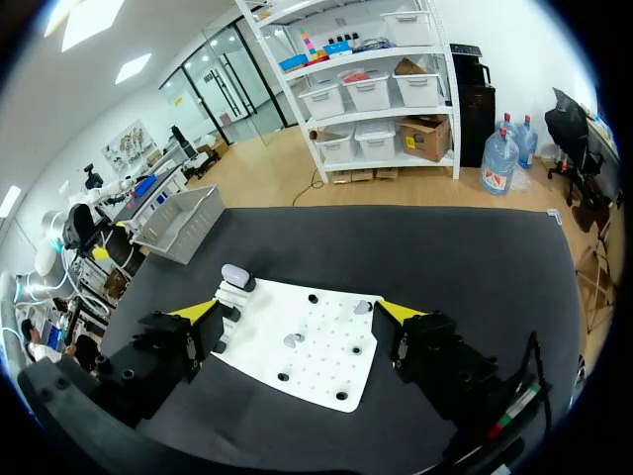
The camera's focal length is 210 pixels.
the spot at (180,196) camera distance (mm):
666
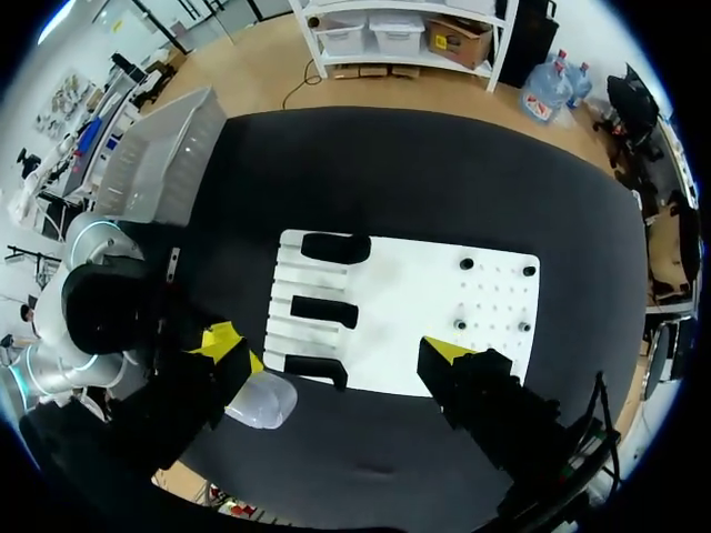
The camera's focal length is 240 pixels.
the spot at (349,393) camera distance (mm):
221
